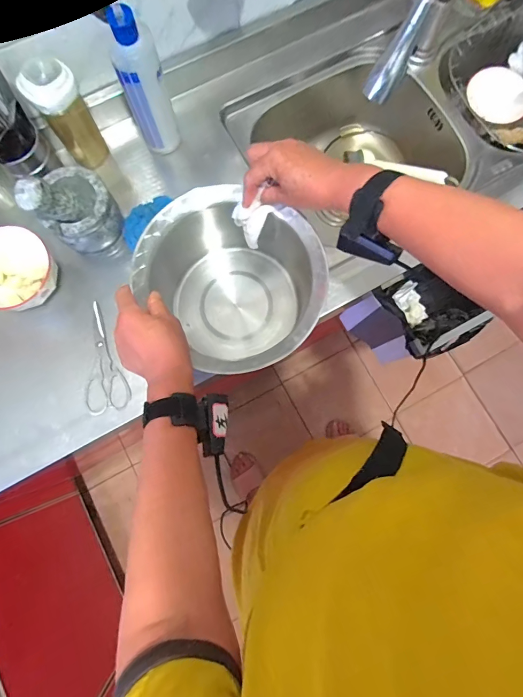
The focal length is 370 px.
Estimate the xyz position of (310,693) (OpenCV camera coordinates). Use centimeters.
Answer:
(2.4, 16.8, 18.1)

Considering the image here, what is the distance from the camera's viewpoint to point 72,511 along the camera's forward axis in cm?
104.4

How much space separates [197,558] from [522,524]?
0.235 m

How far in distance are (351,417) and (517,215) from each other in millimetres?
1072

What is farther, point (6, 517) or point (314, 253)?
point (6, 517)

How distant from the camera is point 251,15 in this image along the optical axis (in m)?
0.616

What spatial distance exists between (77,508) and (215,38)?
45.71 inches

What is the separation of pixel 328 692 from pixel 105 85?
2.544 ft

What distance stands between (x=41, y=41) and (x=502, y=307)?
0.678 m

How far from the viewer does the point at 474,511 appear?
25.3 cm

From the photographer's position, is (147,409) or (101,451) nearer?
(147,409)

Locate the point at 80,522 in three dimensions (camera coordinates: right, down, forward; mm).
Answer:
(-514, 494, 1058)

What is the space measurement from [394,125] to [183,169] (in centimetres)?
45.3

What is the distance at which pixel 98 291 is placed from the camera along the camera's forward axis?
641mm

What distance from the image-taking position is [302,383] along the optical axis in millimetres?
1306

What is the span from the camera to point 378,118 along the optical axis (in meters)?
0.795

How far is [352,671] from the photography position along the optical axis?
18.1cm

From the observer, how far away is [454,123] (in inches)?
26.77

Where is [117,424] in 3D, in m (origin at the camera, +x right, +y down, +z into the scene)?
(-0.218, 0.115, 0.562)

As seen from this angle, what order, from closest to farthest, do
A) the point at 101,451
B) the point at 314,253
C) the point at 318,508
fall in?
the point at 318,508 < the point at 314,253 < the point at 101,451

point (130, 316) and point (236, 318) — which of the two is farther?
point (236, 318)

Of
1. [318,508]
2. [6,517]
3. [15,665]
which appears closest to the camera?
[318,508]

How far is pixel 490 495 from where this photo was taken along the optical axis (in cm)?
26.5
